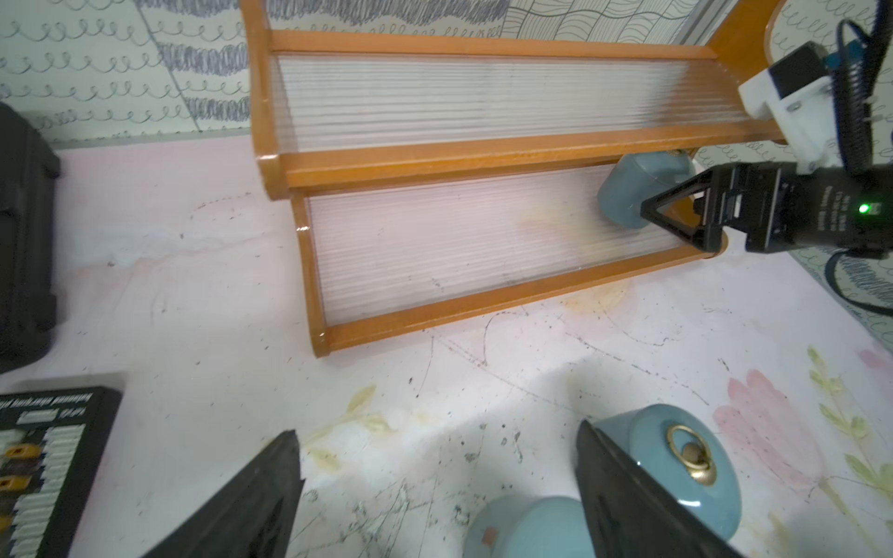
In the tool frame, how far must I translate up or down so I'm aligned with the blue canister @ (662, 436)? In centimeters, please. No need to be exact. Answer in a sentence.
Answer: The up/down move of the end effector in its own frame that lines it up with the blue canister @ (662, 436) is 9cm down.
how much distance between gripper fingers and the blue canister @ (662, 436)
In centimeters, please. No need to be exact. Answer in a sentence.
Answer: From the fingertips, the distance to the blue canister @ (662, 436) comes to 19cm.
